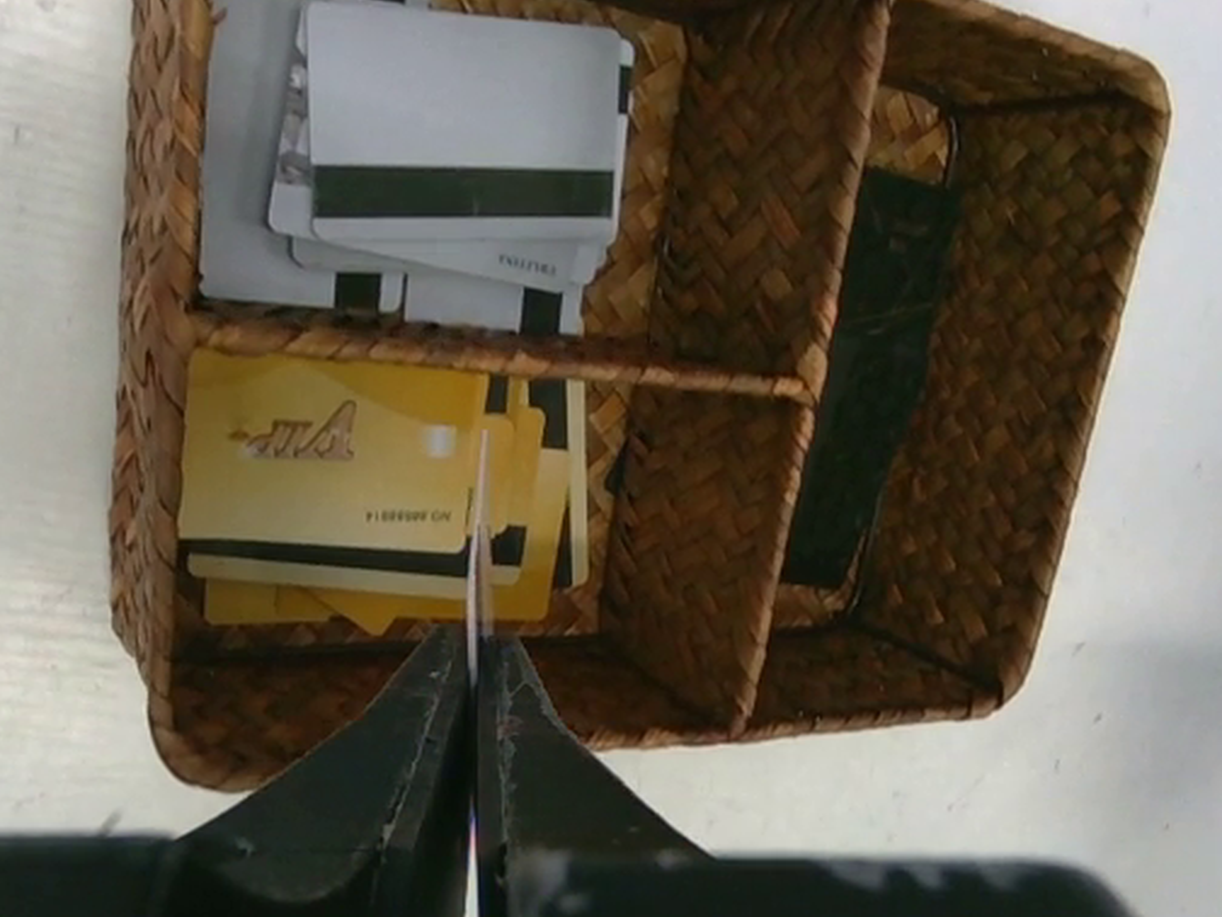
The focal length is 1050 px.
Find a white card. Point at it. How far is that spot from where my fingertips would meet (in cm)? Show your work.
Where the fingertips would meet: pixel (477, 659), depth: about 14.9 cm
White card: pixel (464, 139), depth: about 26.7 cm
Ahead = object depth - fingertip depth = 26.7 - 14.9 = 11.8 cm
Right of the fingertips: about -0.7 cm
Down from the fingertips: about -11.9 cm
Total distance = sqrt(ahead^2 + right^2 + down^2) = sqrt(11.8^2 + (-0.7)^2 + (-11.9)^2) = 16.8 cm
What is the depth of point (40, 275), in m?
0.250
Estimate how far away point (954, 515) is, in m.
0.348
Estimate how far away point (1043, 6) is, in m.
0.350
